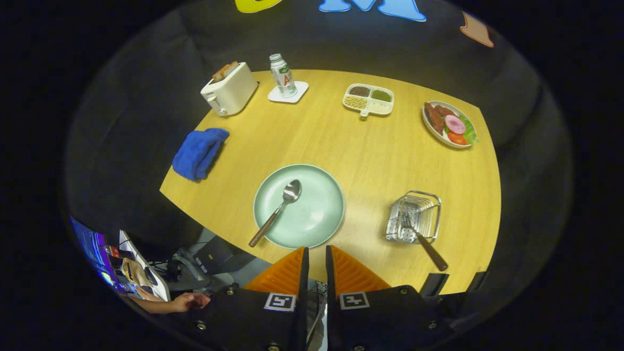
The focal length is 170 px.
**Question:** Has the blue cloth at (200, 152) got more than 9 inches of space between it and the camera? Yes or no?
**Answer:** yes

**Question:** How far from the camera would you say the white toaster at (230, 89) is? Answer in inches.
**Answer:** 18.1

**Question:** What's the distance to the fork at (422, 240) from the camera position? Answer in inches.
**Answer:** 8.1

**Question:** What is the distance between the camera and the coaster at (277, 95)? Answer in inches.
**Answer:** 21.6

**Question:** Between the spoon at (278, 210) and pixel (346, 86), which is further from where the shot was taken?
**Answer:** pixel (346, 86)

